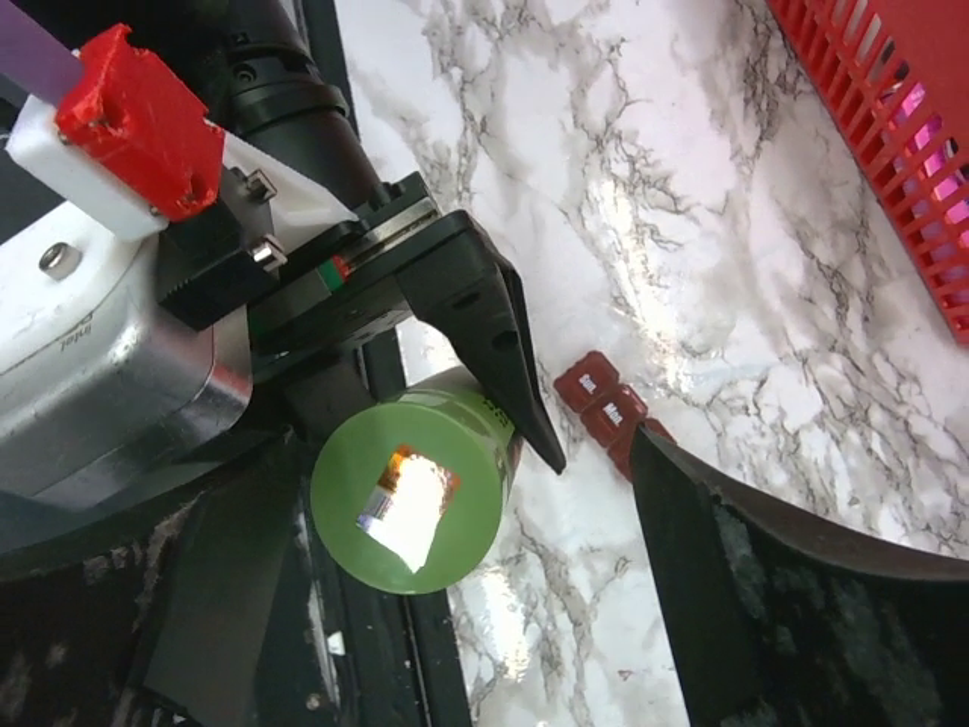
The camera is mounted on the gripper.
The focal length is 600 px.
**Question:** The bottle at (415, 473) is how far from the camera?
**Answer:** About 5.8 in

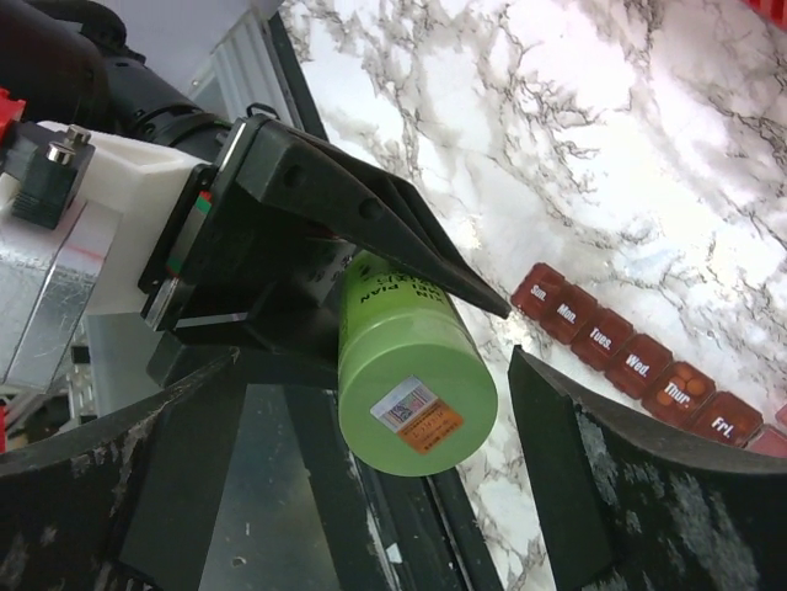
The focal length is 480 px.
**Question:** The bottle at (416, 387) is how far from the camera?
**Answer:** About 5.5 in

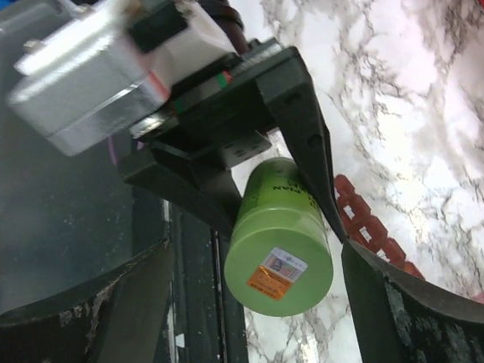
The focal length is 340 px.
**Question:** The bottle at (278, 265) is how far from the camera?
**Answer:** About 5.9 in

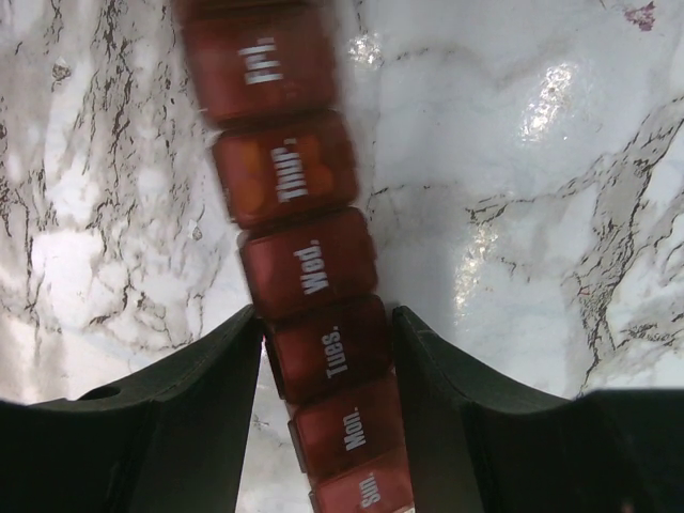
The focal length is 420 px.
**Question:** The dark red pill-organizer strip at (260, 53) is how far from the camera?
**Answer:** About 4.3 in

